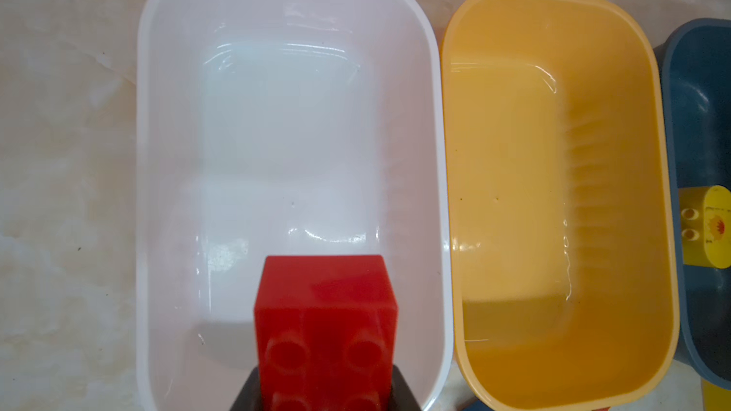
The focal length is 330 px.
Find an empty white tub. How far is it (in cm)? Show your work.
Position in the image: (166, 162)
Edge pixels: (136, 207), (446, 200)
Size in pixels = sqrt((446 - 136)^2 + (207 - 200)^2) = 310 px
Real size ≈ 16.2 cm
Distance = focal length * real size / size in pixels = 330 * 16.2 / 310 = 17.2 cm
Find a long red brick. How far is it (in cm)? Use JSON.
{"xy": [325, 308], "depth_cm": 6.7}
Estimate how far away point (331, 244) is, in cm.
23.6
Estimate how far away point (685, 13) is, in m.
0.32
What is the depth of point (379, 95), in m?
0.24
